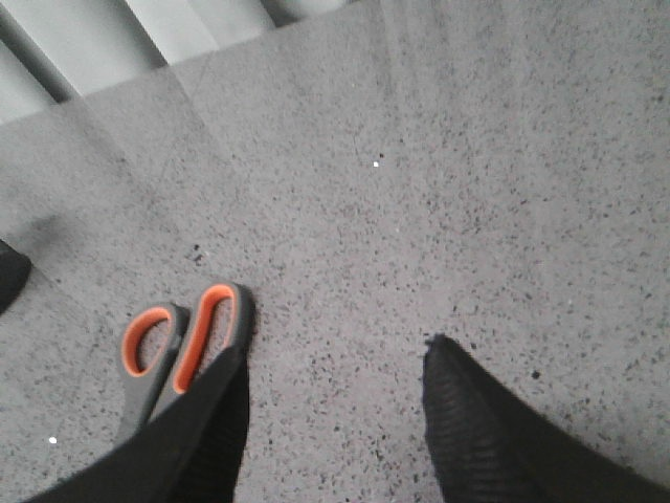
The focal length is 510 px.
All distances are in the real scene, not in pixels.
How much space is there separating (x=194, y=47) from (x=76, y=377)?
0.389m

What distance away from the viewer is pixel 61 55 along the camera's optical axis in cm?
56.5

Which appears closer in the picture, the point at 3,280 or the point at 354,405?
the point at 354,405

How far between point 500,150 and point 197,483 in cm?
26.3

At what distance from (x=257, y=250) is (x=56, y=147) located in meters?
0.336

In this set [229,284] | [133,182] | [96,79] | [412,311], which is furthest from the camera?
[96,79]

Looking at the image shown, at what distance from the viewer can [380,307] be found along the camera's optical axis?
0.253 metres

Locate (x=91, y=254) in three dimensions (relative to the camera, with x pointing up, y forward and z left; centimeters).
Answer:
(-1.0, 37.4, 17.9)

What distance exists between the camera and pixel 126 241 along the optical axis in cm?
37.1

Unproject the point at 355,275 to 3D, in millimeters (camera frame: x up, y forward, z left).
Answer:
(-18, 272, -9)

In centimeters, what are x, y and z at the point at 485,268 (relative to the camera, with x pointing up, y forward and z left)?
(-1.3, 24.6, -7.0)

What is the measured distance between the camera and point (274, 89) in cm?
44.7

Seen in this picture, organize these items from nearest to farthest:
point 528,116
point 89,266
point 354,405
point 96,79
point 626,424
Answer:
1. point 626,424
2. point 354,405
3. point 528,116
4. point 89,266
5. point 96,79

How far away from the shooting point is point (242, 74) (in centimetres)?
48.9

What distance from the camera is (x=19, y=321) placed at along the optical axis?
35.1 centimetres

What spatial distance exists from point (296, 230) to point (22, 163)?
1.230 feet

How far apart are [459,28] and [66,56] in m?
0.425

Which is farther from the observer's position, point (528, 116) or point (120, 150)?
point (120, 150)

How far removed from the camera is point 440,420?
0.341ft

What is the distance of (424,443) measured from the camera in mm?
202

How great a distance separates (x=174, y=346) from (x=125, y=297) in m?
0.078

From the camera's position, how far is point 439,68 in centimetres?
37.7

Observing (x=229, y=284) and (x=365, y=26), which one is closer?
(x=229, y=284)
